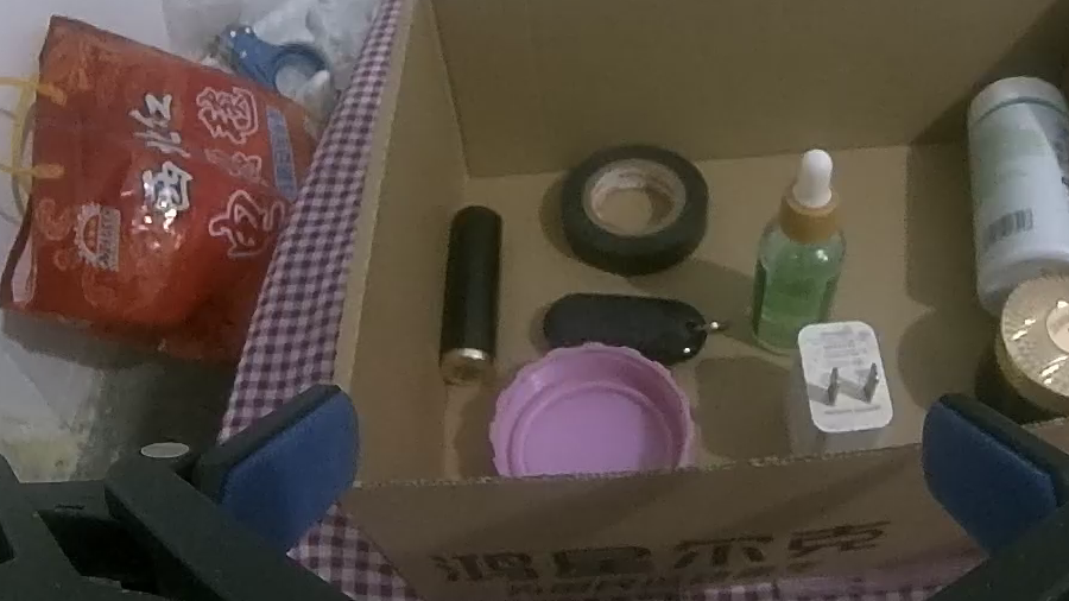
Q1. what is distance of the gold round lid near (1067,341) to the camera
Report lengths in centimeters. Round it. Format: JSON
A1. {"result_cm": 29}

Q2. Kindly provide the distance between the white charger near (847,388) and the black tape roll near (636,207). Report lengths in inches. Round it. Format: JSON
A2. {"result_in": 6}

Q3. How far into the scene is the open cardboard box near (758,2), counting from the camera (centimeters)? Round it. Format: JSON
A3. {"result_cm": 35}

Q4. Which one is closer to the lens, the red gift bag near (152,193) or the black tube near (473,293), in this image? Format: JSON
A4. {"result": "black tube"}

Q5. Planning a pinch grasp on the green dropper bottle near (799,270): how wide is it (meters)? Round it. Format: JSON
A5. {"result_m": 0.03}

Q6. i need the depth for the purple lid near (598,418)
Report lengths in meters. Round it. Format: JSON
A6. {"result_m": 0.31}

